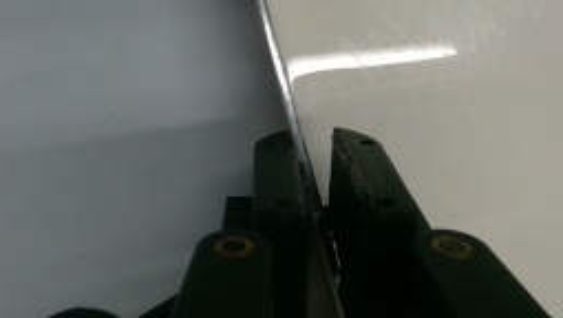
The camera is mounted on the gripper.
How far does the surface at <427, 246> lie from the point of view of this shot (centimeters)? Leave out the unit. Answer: 6.9
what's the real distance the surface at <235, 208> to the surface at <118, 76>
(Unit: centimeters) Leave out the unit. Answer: 4.8
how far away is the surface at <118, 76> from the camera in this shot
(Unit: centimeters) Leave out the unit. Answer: 11.0
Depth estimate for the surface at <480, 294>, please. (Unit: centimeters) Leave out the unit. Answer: 5.9
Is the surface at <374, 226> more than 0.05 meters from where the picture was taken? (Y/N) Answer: Y
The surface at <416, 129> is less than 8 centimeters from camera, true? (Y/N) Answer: N
